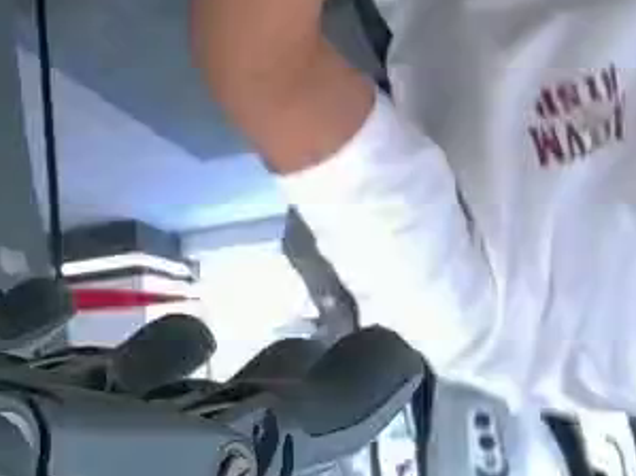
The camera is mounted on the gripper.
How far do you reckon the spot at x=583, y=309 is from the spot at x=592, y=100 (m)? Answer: About 0.15 m.
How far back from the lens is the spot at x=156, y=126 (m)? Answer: About 3.72 m.
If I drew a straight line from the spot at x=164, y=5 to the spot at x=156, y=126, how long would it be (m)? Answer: About 1.23 m.
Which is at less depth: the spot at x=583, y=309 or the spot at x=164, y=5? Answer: The spot at x=583, y=309.
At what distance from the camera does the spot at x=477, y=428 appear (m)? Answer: About 1.91 m.
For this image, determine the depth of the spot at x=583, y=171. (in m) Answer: About 0.70 m.
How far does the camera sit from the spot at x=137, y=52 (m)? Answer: About 2.88 m.
